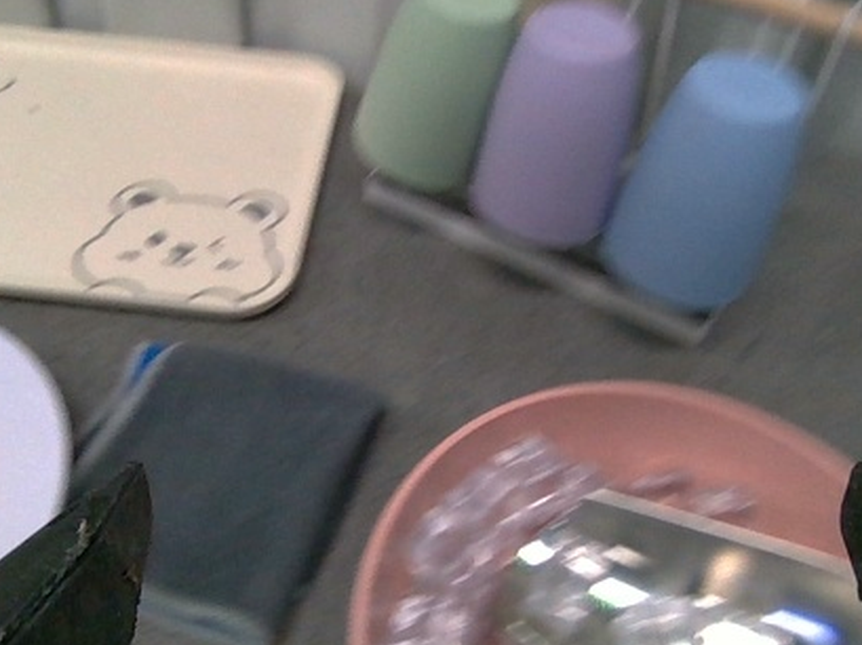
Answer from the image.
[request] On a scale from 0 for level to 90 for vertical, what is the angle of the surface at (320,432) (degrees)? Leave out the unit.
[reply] 8
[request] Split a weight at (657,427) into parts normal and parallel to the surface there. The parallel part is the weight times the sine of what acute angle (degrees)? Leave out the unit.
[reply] 80
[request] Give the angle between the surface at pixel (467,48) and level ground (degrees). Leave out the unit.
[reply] 83
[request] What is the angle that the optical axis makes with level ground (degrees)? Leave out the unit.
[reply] 45
